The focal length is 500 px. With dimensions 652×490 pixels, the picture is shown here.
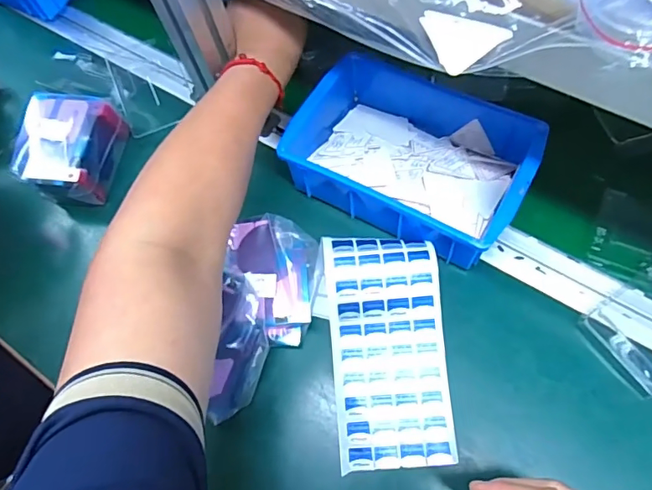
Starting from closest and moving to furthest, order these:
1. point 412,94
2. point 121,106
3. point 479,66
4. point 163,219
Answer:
point 479,66 → point 163,219 → point 412,94 → point 121,106

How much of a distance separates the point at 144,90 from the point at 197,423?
16.26 inches

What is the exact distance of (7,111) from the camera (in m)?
0.602

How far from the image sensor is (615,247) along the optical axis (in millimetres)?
431

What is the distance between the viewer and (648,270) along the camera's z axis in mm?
417

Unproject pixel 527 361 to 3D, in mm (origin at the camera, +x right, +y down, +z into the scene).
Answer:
(162, 93, 402)

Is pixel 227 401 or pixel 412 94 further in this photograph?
pixel 412 94

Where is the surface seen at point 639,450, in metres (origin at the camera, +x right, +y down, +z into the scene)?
(0.235, 0.154, 0.374)

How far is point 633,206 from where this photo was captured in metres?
0.447

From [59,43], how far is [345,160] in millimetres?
409

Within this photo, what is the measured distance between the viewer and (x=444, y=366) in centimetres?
40.0

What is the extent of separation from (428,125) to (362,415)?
28.1 centimetres

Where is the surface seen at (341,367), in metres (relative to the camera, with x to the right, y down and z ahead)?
(0.013, 0.099, 0.403)

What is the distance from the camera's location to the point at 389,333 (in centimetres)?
40.5

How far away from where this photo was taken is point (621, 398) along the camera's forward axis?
38.4cm

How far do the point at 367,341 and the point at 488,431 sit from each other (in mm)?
115

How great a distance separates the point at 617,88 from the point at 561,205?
0.653 feet

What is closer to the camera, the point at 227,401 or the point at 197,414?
the point at 197,414

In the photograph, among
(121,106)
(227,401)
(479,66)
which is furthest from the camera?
(121,106)

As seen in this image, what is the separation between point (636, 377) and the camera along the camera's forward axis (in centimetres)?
38.1

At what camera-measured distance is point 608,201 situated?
1.471 feet

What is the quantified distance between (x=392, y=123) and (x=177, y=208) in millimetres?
253

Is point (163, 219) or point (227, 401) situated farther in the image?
point (227, 401)
